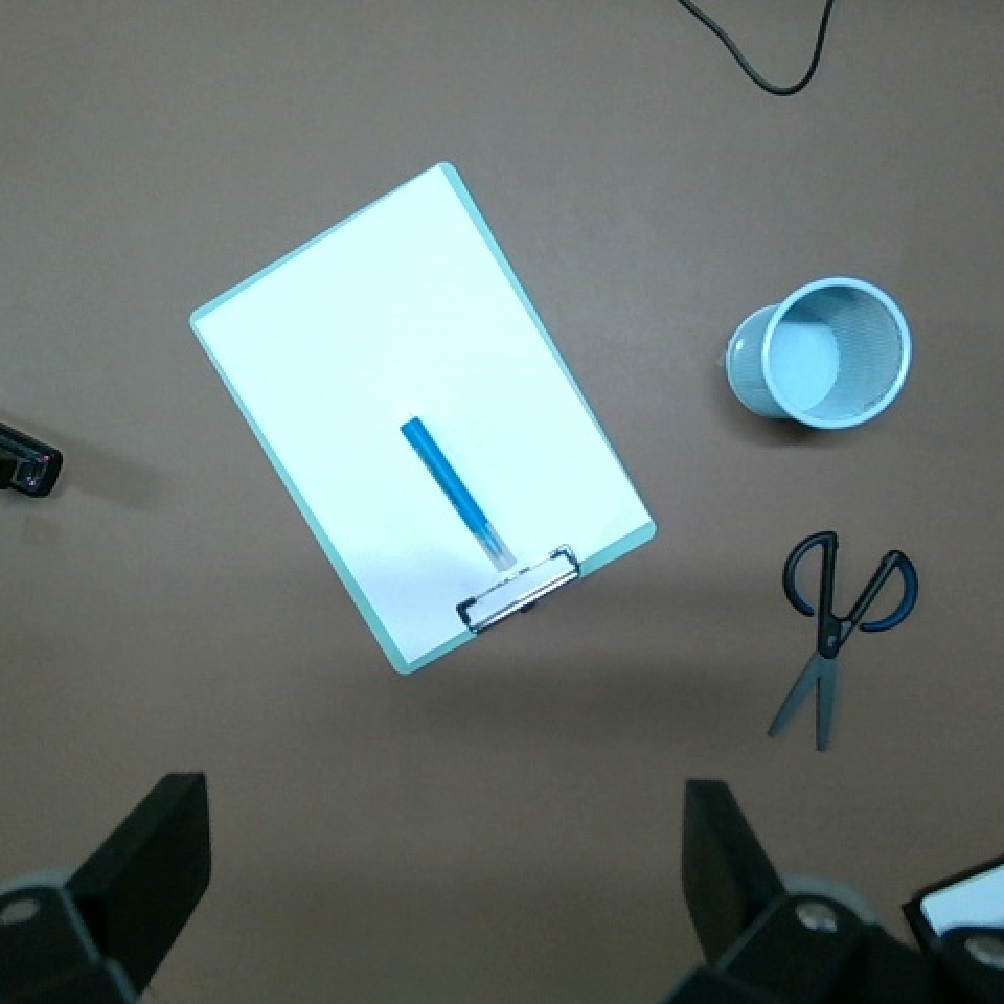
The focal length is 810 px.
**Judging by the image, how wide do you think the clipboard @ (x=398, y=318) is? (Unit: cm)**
22.1 centimeters.

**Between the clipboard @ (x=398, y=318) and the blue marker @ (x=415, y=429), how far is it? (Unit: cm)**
8.2 centimeters.

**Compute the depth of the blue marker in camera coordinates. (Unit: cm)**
57.8 centimeters.

